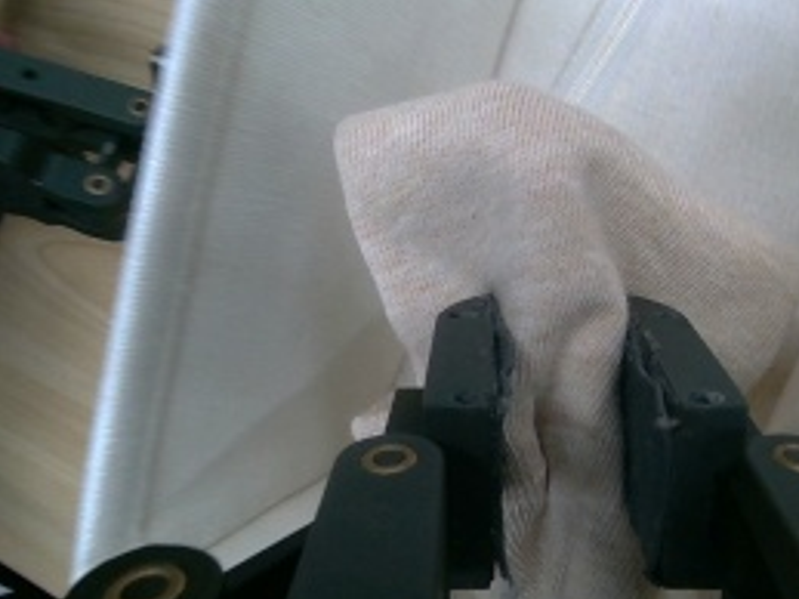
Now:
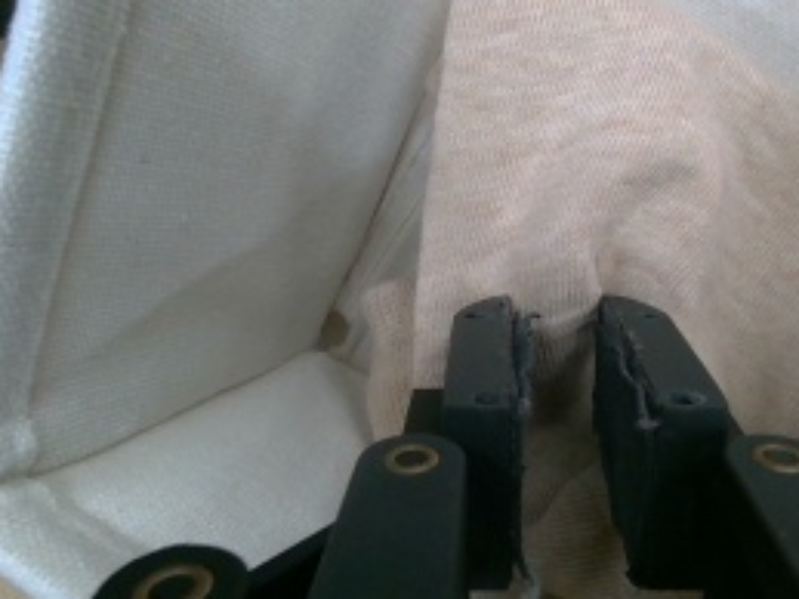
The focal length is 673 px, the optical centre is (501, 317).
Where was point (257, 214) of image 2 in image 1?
[300, 366]
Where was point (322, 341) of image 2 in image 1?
hidden
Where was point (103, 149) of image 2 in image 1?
[179, 361]
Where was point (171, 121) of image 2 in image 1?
[225, 329]
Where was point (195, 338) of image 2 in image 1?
[260, 463]
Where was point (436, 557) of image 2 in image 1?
on the gripper
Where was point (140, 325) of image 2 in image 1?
[215, 464]
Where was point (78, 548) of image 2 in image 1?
out of view
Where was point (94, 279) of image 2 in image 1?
[179, 441]
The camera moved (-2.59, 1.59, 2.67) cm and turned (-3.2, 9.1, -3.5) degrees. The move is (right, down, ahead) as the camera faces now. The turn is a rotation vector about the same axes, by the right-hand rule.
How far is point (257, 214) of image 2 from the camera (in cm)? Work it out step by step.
In image 1: (300, 366)
Lens distortion: small
Without the rotation = (300, 366) rotated by (3.2, -9.1, 3.5) degrees = (176, 314)
Shift in y = 314 − 214 = 100 px
Pixels from centre = 314 − 317 = -3 px
Depth = (focal length × move down − pixels from centre × move ahead) ÷ shift = (673 × 1.59 − (-3) × 2.67) ÷ 100 = (1070.07 − (-8.01)) ÷ 100 = 1078.08 ÷ 100 = 10.8 cm
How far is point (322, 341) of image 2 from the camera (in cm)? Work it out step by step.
In image 1: hidden, so can't triangulate
Depth by eye ≈ 15.7 cm
